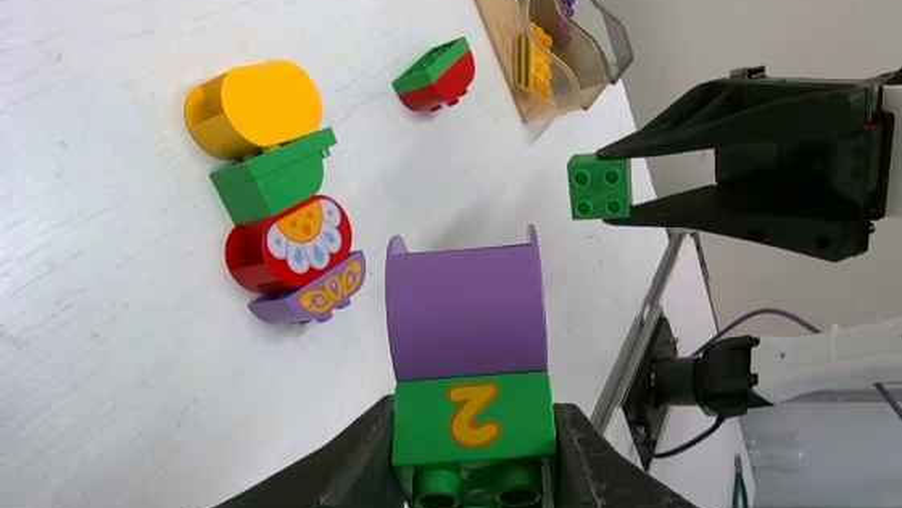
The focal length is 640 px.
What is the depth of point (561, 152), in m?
0.652
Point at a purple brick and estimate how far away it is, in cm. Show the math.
Position in the image: (467, 316)
Endpoints: (388, 309), (543, 298)
Apparent size = sqrt((543 - 388)^2 + (309 - 298)^2) = 155 px
Physical size: about 3.1 cm
Depth = focal length * physical size / apparent size = 640 * 3.1 / 155 = 12.8 cm
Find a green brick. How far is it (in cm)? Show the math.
Position in the image: (599, 183)
Endpoints: (598, 159), (601, 218)
Apparent size = sqrt((601 - 598)^2 + (218 - 159)^2) = 59 px
Physical size: about 3.1 cm
Depth = focal length * physical size / apparent size = 640 * 3.1 / 59 = 33.6 cm
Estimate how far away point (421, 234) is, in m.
0.458
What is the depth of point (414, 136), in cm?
45.9
